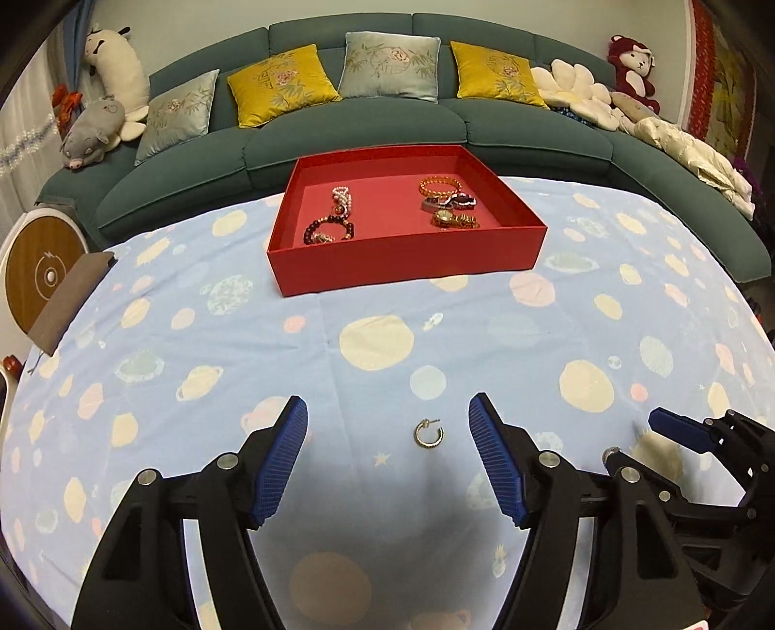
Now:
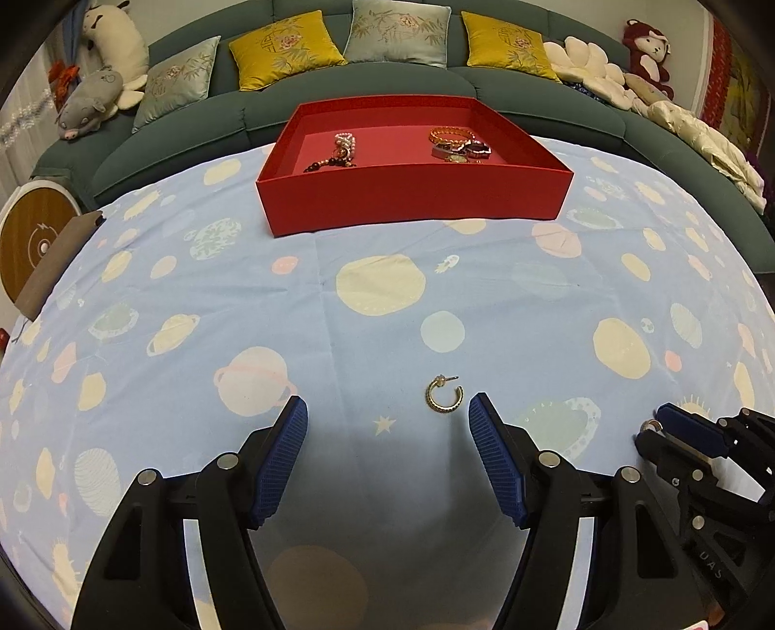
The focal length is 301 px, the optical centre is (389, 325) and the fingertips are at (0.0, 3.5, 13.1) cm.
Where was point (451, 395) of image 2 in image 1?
[434, 435]
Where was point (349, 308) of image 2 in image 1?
[351, 364]
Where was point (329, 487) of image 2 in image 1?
[340, 507]
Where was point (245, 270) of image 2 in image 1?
[260, 327]
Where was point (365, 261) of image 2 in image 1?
[364, 322]
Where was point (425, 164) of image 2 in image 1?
[413, 234]
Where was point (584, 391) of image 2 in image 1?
[549, 426]
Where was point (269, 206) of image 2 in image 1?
[278, 271]
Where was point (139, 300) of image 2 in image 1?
[163, 348]
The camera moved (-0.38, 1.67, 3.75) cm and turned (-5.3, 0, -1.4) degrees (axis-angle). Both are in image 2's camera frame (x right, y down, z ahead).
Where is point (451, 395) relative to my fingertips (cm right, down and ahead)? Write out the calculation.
Same point in image 1: (434, 435)
Lens distortion: too large to triangulate
Depth by eye ≈ 14.0 cm
Right of the camera ≈ 3.0 cm
Down from the camera ≈ 3.4 cm
Offset = (right, down, depth) - fingertips = (3.0, 3.4, 14.0) - (0.0, 3.5, 13.1) = (3.0, -0.1, 0.9) cm
Between the fingers? maybe
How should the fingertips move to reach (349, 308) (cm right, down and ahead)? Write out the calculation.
Same point in image 1: (351, 364)
Lens distortion: small
Without the rotation = (351, 364) rotated by (5.3, 0, 1.4) degrees = (351, 335)
Shift in y = 335 - 308 = 27 px
Pixels from centre = 335 - 325 = 10 px
Depth = (focal length * move down - pixels from centre * move ahead) / shift = (301 * 1.67 - 10 * 3.75) / 27 = (502.67 - 37.5) / 27 = 465.17 / 27 = 17.2 cm
Right of the camera = (x - centre x) * depth / focal length = (349 - 389) * 17.2 / 301 = -2.3 cm
Down from the camera = (y - centre y) * depth / focal length = (308 - 325) * 17.2 / 301 = -1.0 cm
Offset = (right, down, depth) - fingertips = (-2.3, -1.0, 17.2) - (0.0, 3.5, 13.1) = (-2.3, -4.5, 4.1) cm
Between the fingers? no
